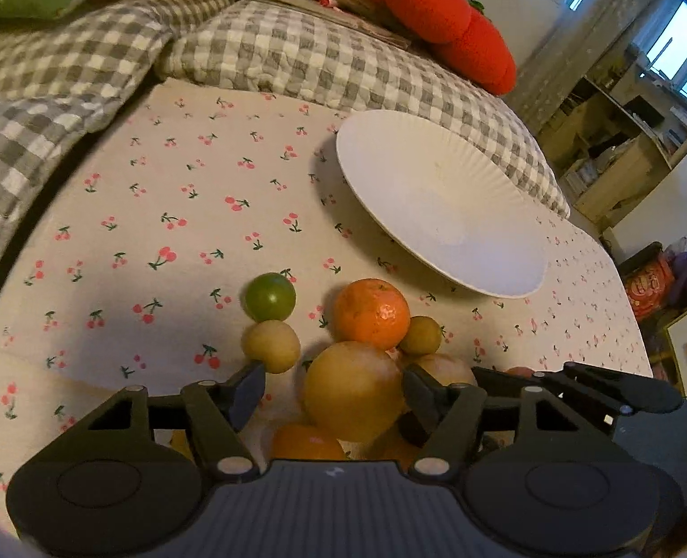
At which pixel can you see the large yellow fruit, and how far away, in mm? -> (352, 391), 145 millimeters
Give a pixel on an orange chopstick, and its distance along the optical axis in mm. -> No orange chopstick visible
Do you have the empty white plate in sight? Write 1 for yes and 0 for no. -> 1
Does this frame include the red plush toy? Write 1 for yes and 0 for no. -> 1
